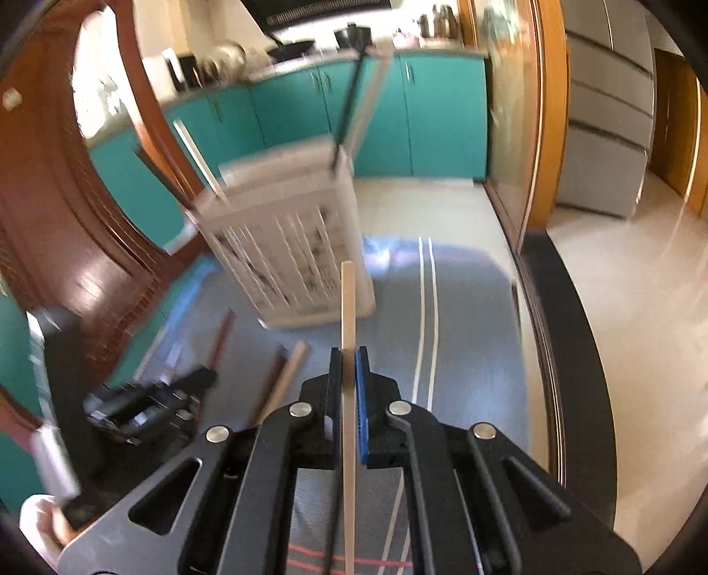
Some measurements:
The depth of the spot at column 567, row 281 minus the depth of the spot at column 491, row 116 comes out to -10 in.
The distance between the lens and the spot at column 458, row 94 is 40 in.
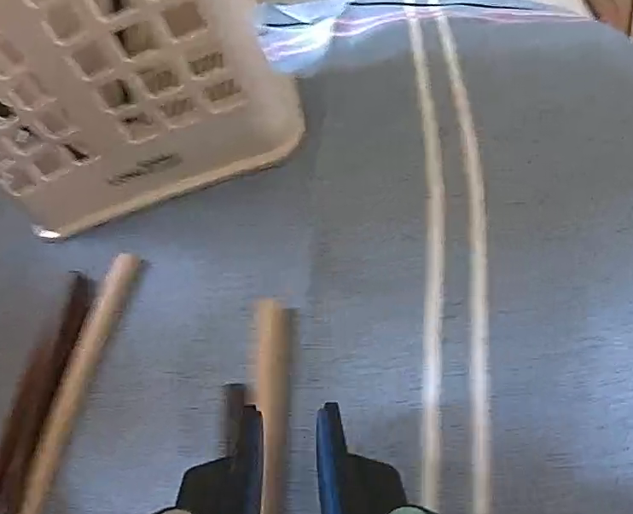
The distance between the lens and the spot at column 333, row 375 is 6 in.
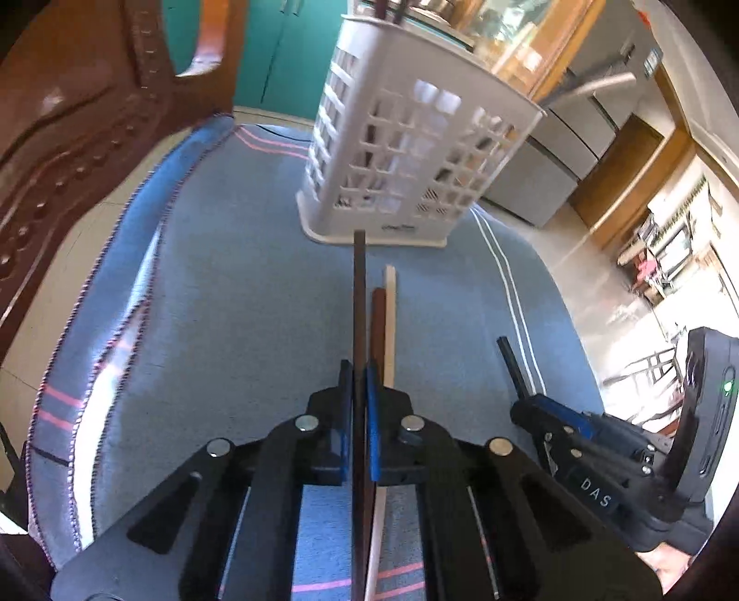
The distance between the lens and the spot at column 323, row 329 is 6 in.
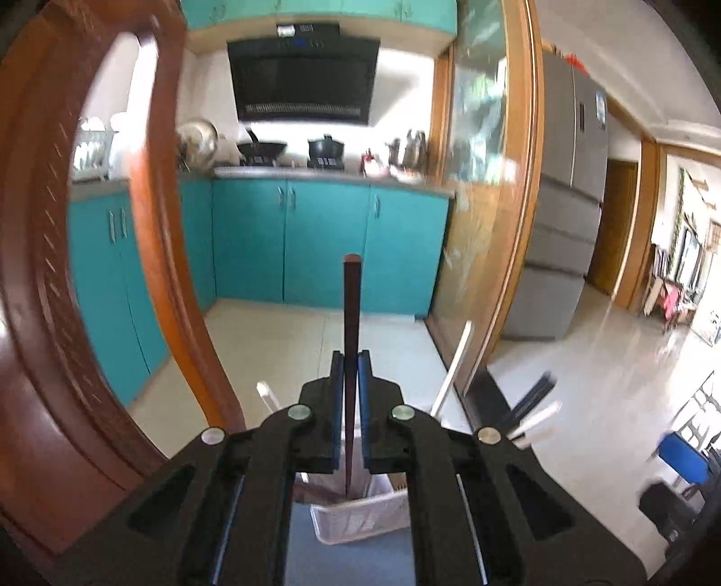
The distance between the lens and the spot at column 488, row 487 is 2 in.
